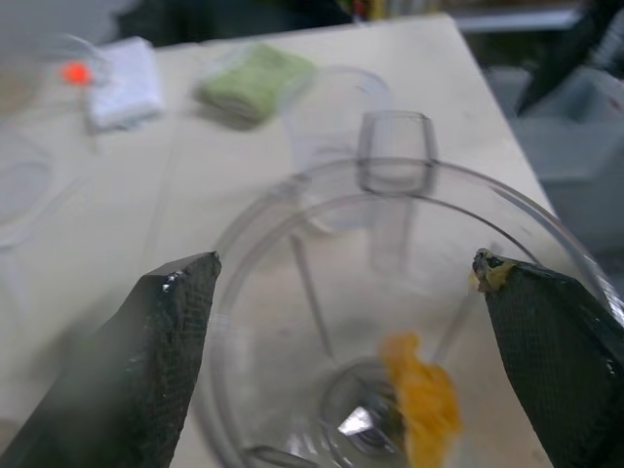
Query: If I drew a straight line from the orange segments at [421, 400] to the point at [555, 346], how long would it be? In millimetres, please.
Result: Approx. 161 millimetres.
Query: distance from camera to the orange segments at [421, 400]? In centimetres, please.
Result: Approx. 21.4 centimetres.
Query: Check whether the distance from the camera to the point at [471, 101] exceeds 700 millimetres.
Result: No.
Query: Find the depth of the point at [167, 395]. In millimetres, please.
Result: Approx. 66 millimetres.
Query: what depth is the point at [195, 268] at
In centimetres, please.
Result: Approx. 8.3 centimetres.
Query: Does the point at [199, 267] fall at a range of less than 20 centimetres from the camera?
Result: Yes.
